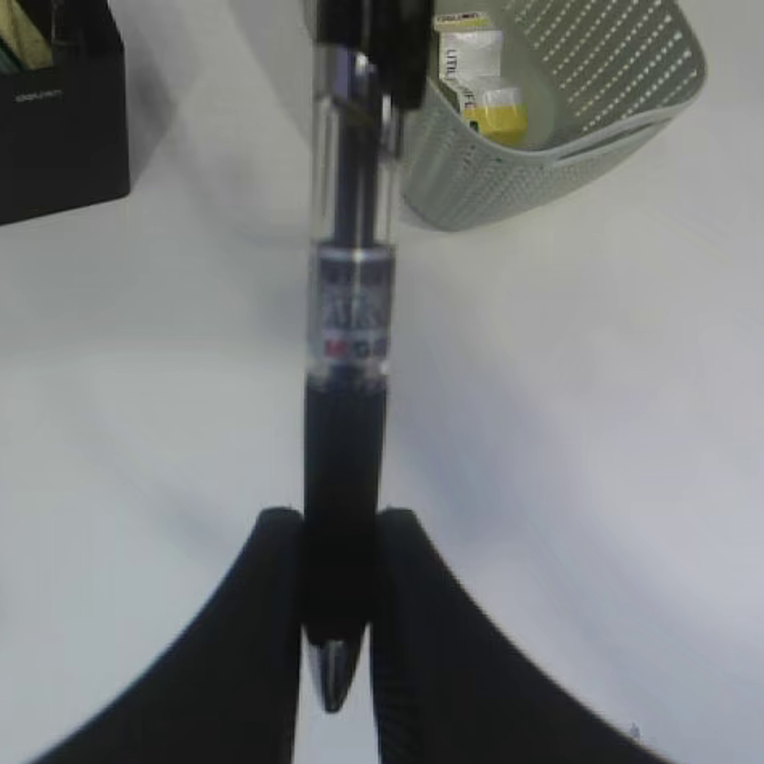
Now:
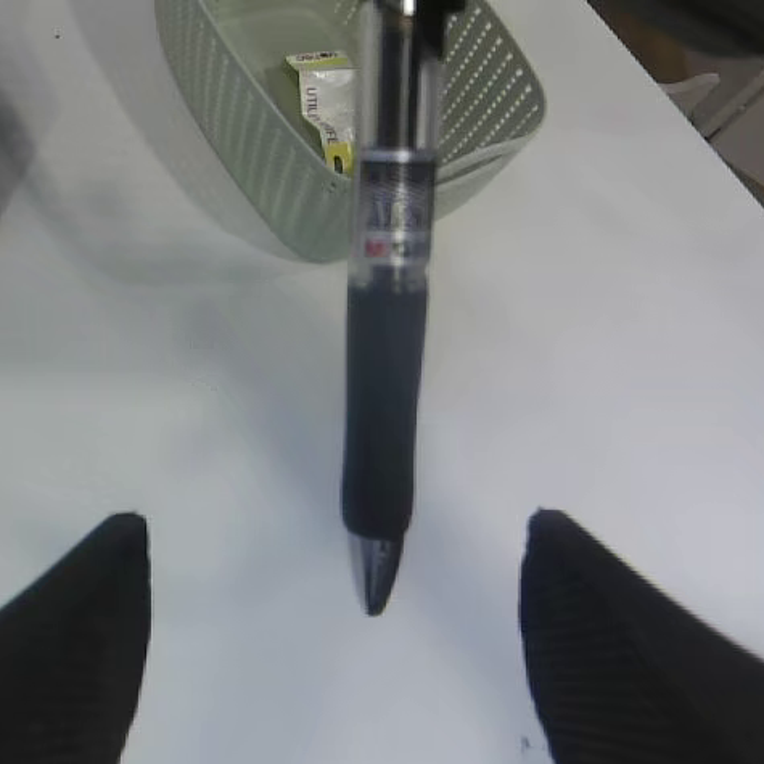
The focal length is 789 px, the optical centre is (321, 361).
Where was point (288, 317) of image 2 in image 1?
[414, 286]
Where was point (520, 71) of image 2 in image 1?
[679, 34]
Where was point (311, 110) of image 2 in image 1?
[449, 73]
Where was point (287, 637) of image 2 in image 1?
hidden
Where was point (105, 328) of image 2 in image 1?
[235, 288]
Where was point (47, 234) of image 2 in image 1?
[184, 192]
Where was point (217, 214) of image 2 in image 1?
hidden
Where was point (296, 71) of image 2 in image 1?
[437, 33]
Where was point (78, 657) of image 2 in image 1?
on the gripper
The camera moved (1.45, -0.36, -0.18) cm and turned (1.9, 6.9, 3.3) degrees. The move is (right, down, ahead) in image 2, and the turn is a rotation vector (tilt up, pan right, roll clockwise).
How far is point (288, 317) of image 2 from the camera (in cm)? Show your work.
Same point in image 1: (414, 286)
Lens distortion: small
Corrected for the turn = (414, 286) rotated by (-1.9, -6.9, -3.3) degrees = (315, 310)
Parallax in x = 315 - 288 = 27 px
Pixels from centre = 315 - 321 = -6 px
Depth = (focal length · move right - pixels from centre · move ahead) / parallax = (789 · 1.45 - (-6) · (-0.18)) / 27 = (1144.05 - 1.08) / 27 = 1142.97 / 27 = 42.3 cm
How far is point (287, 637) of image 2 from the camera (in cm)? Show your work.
Same point in image 1: hidden, so can't triangulate
Depth ≈ 35.6 cm
